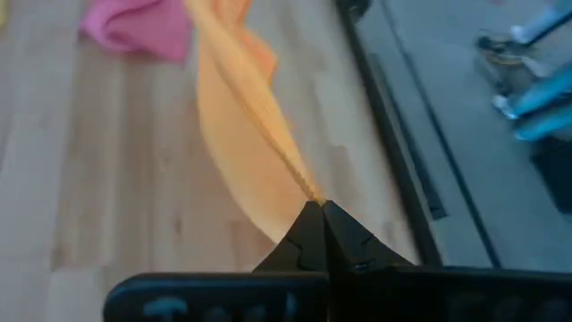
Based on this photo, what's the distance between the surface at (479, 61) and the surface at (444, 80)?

Around 2.1 feet.

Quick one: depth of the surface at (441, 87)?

Its depth is about 7.0 feet.

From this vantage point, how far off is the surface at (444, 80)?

7.2 feet or so.

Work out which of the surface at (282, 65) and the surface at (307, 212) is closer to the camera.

Going with the surface at (307, 212).

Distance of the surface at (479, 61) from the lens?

Looks like 8.3 feet.

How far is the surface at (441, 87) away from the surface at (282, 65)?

My estimate is 6.8 feet.

